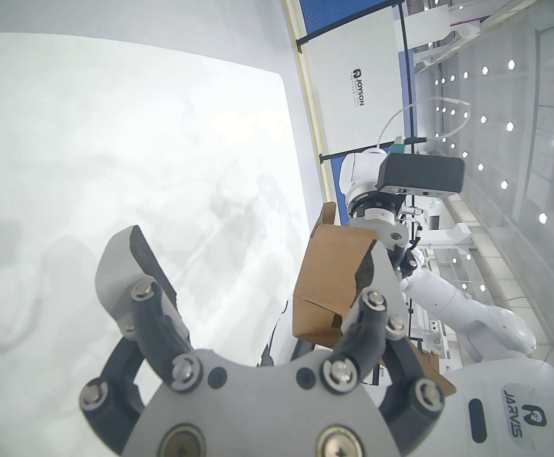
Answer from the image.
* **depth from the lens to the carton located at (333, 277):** 0.188 m
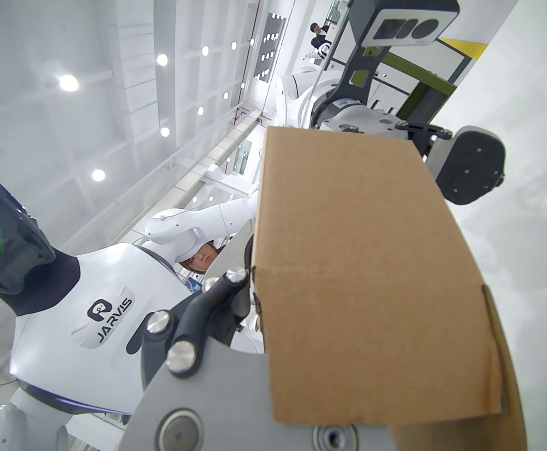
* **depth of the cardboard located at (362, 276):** 0.060 m
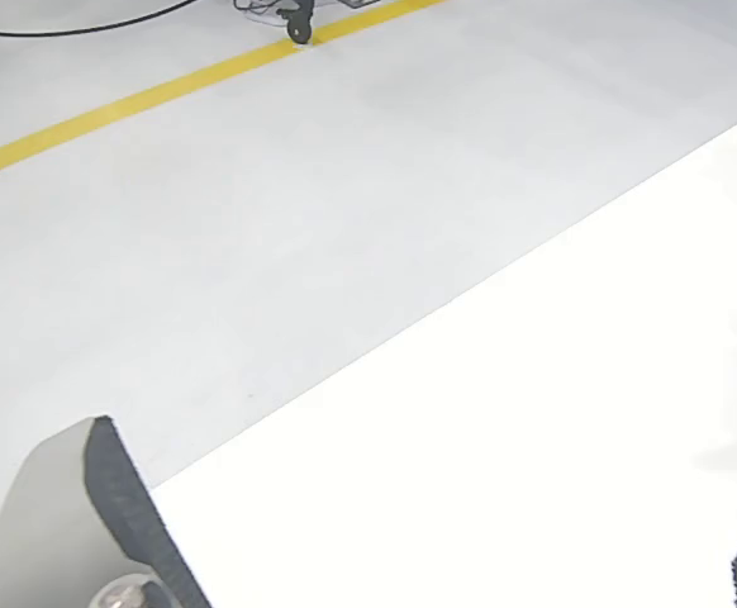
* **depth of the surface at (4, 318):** 1.345 m
